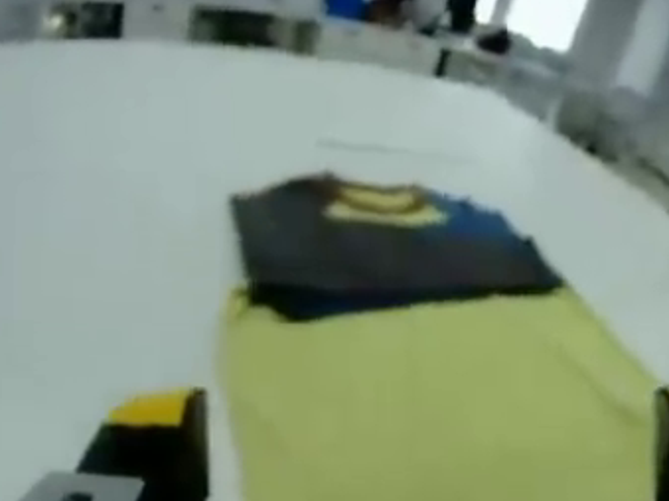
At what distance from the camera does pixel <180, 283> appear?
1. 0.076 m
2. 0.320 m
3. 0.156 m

2

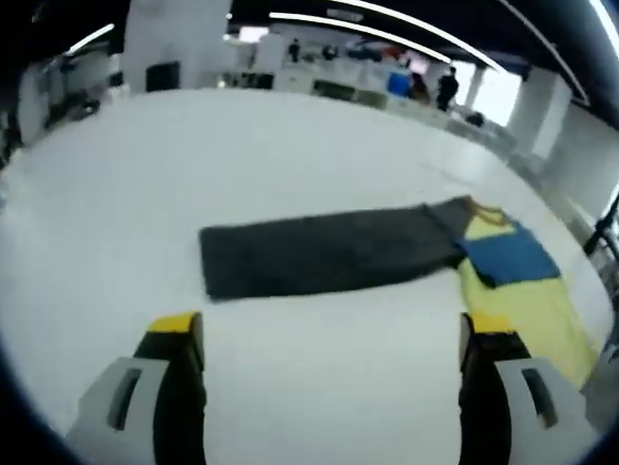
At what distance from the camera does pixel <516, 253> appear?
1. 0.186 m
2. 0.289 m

2

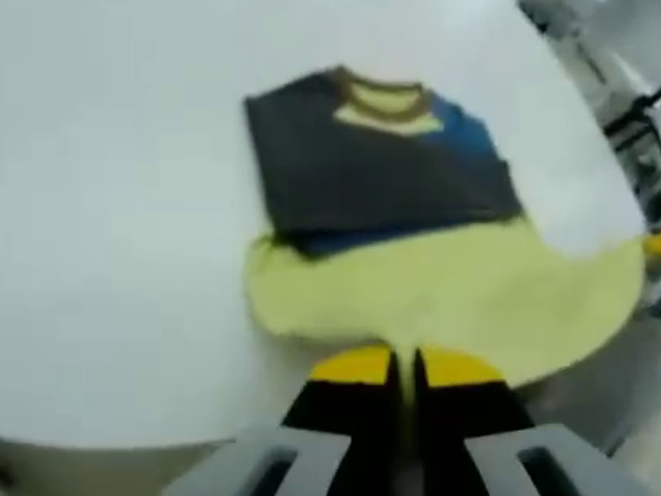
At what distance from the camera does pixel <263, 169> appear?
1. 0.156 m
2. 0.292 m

2

